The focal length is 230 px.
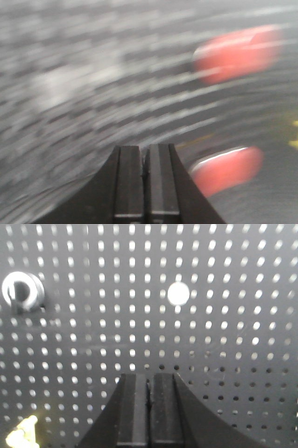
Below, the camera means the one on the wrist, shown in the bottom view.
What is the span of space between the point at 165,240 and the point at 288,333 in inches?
6.15

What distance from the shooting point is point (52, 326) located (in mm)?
253

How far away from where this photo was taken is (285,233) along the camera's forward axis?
224 millimetres

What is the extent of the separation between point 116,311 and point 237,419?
17.7 centimetres

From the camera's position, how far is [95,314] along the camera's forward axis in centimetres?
25.0

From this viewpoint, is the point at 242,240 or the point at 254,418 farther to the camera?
the point at 254,418

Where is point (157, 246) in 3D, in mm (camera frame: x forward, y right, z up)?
(233, 9, 83)

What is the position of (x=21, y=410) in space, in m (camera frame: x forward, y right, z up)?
(0.266, -0.145, -0.093)

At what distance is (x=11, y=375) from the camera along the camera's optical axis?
0.262 m

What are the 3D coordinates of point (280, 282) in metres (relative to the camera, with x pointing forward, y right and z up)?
(0.231, 0.131, 0.046)

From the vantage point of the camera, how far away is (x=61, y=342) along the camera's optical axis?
0.257 m

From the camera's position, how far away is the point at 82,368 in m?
0.260

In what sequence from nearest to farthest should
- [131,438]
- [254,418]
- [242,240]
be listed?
[131,438]
[242,240]
[254,418]

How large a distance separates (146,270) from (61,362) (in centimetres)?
13.9

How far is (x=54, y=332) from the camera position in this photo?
0.255 meters

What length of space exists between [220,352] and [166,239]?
0.129 meters

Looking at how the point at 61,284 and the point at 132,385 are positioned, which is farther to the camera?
the point at 61,284

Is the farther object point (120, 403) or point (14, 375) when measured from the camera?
point (14, 375)

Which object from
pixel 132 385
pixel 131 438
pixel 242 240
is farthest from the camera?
pixel 242 240

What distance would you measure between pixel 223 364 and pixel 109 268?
6.23 inches

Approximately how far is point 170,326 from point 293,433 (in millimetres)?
175

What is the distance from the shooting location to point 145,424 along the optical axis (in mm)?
76

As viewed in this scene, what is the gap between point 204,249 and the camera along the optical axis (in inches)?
9.11
